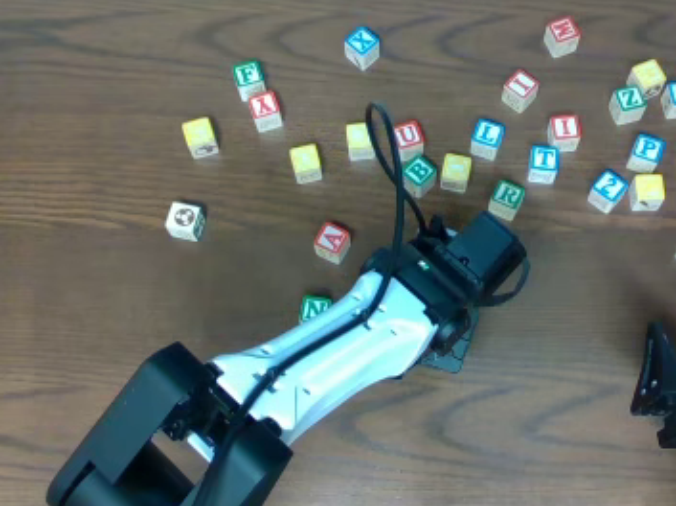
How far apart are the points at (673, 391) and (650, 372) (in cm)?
5.8
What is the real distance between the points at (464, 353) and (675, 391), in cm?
19.3
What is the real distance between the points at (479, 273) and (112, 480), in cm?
32.5
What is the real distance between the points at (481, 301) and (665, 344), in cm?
16.0
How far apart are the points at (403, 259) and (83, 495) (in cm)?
26.6
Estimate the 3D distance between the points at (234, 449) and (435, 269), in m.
0.240
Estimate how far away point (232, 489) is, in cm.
43.9
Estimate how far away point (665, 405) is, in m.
0.702
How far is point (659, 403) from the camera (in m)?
0.699
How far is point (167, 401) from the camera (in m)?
0.452
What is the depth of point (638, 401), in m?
0.738
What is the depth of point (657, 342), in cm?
73.9
